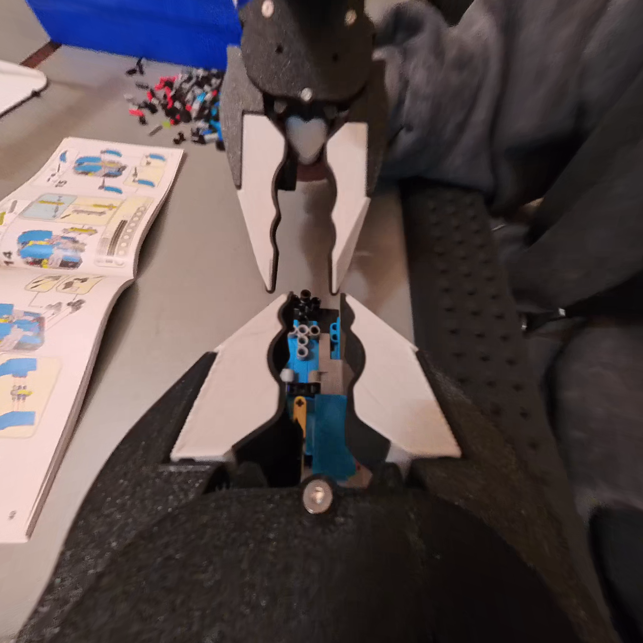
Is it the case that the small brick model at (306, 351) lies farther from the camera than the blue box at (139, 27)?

No

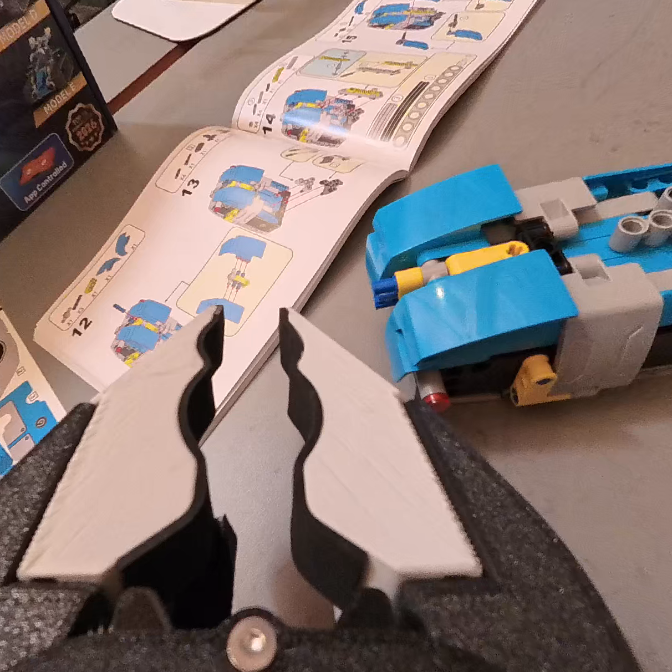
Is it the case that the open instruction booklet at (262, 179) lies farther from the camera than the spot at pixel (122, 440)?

Yes

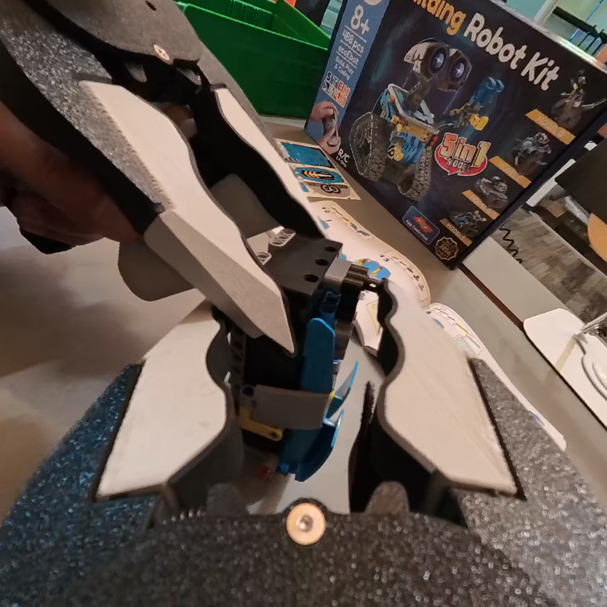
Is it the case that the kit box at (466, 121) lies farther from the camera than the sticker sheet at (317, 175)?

No

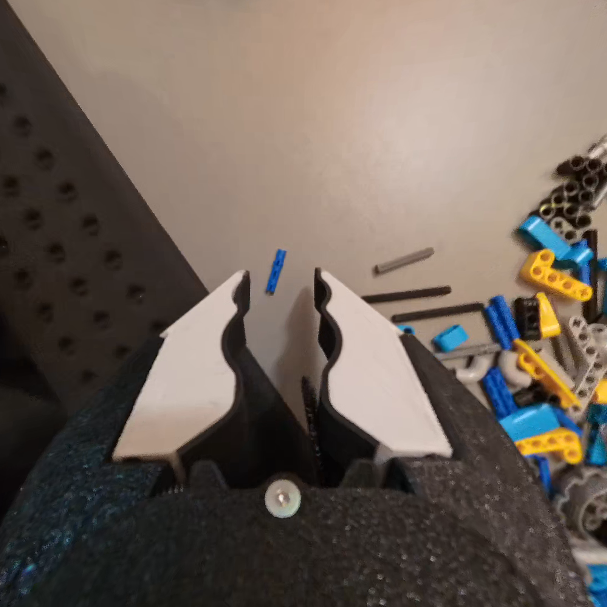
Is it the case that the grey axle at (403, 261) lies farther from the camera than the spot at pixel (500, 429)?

Yes

